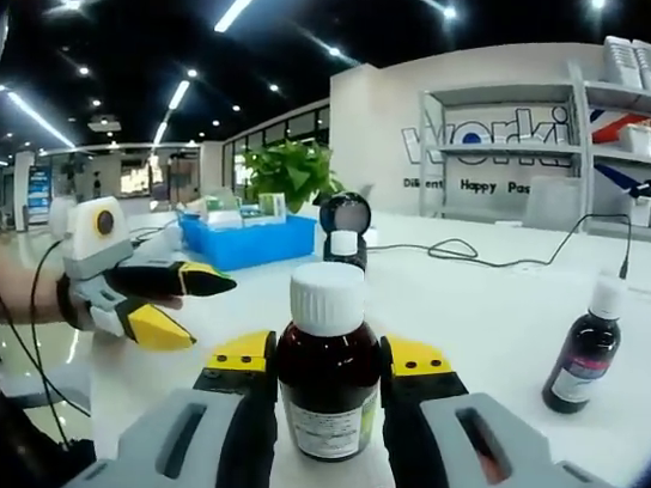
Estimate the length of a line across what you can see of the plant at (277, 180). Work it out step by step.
Physical size: about 27.8 cm
Edges: (248, 188), (328, 166)
Apparent size = sqrt((328 - 248)^2 + (188 - 166)^2) = 83 px
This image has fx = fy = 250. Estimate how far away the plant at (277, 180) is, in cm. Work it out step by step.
Depth = focal length * physical size / apparent size = 250 * 27.8 / 83 = 83.7 cm
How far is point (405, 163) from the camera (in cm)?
295.5
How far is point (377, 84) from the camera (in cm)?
310.3
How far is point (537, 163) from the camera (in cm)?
186.0
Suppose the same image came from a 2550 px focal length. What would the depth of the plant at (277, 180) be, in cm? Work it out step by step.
Depth = focal length * physical size / apparent size = 2550 * 27.8 / 83 = 854.1 cm
